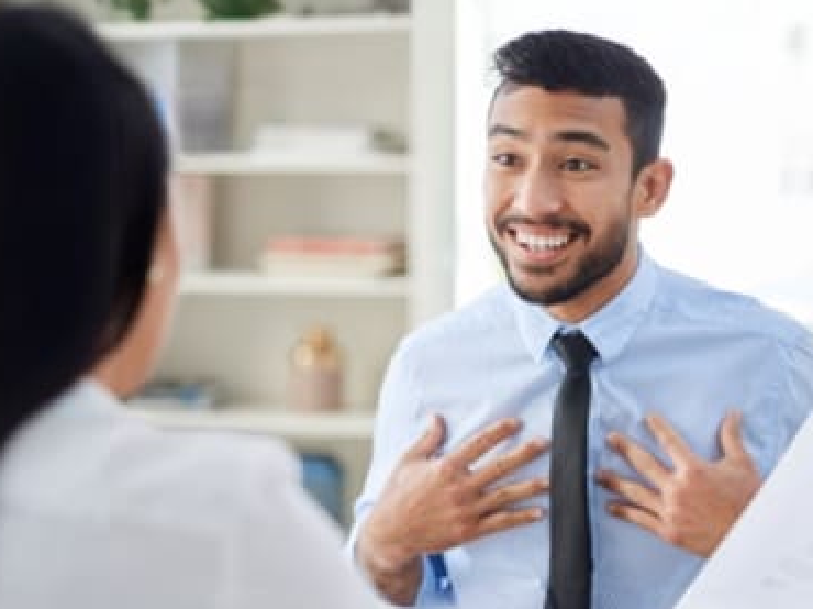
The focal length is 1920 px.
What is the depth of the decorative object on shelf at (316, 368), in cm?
451.6
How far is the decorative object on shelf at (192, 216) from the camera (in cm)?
458.6
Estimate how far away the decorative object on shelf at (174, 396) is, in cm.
459.8
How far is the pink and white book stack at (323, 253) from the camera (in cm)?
441.8
